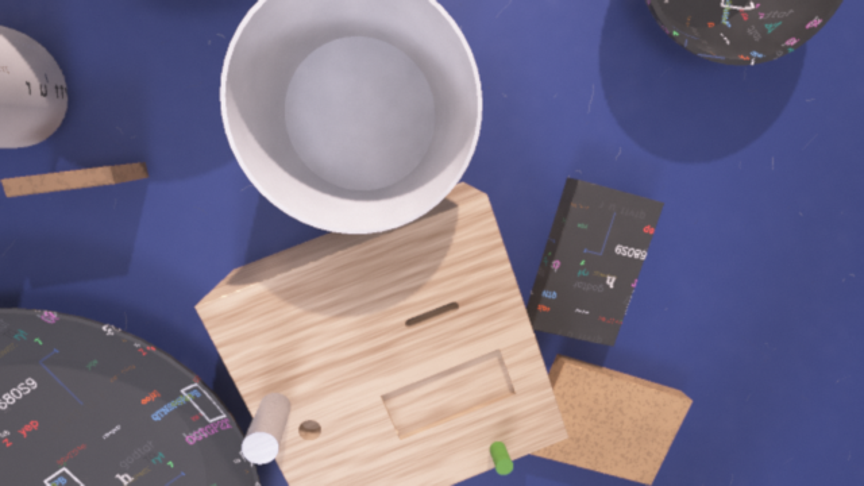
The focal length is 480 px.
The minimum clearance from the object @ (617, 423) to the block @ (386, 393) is 1 cm.
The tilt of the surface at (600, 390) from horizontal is 0 deg.
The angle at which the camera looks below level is 76 deg.
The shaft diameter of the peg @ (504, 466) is 1 cm.
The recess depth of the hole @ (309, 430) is 1 cm.
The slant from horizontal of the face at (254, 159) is 88 deg.
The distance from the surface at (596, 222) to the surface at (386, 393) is 17 cm.
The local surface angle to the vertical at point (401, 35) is 6 deg.
